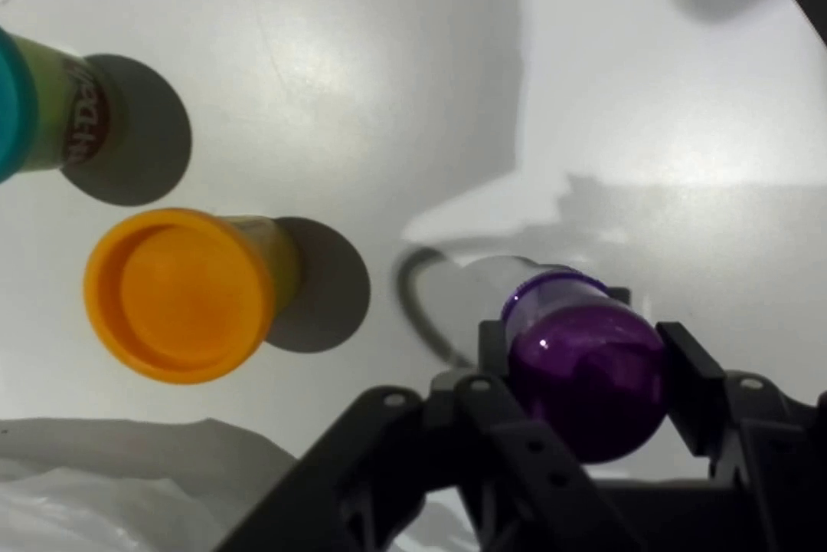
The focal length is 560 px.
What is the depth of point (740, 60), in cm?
19.1
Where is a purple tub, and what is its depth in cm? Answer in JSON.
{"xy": [588, 395], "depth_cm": 14.4}
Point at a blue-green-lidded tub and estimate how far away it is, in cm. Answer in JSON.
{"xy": [37, 108], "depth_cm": 15.4}
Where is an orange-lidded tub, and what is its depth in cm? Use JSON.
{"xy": [179, 296], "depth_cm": 16.2}
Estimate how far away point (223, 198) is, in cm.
20.6
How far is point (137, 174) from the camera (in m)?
0.205
